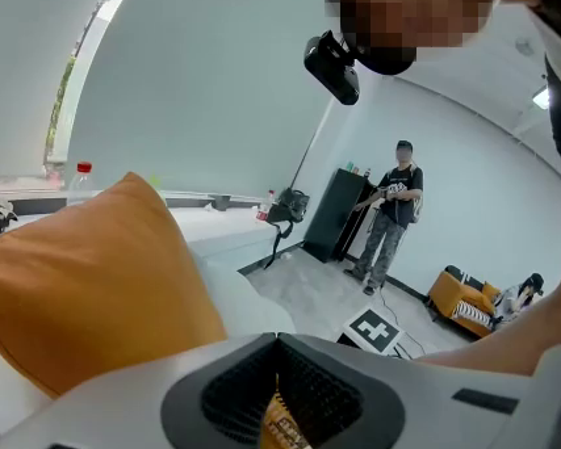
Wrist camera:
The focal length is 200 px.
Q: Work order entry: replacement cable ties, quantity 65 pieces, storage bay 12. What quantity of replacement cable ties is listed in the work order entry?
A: The work order entry lists 65 pieces.
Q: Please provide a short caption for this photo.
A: Tilted gripper view of an orange cushion and a room
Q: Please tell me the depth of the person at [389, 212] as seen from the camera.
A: Around 1.86 m.
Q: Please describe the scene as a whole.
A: The tilted view shows a bright room with a large orange cushion in the foreground and part of a gripper at the bottom edge. Further back, a person in a dark cap, a black T-shirt and patterned trousers stands near a dark cabinet. A board with a black-and-white marker lies on the floor, and yellowish-orange furniture is visible at the right.
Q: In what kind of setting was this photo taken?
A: The photo was taken indoors, in a room with pale walls and a light grey floor.
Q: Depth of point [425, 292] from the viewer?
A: Around 2.39 m.
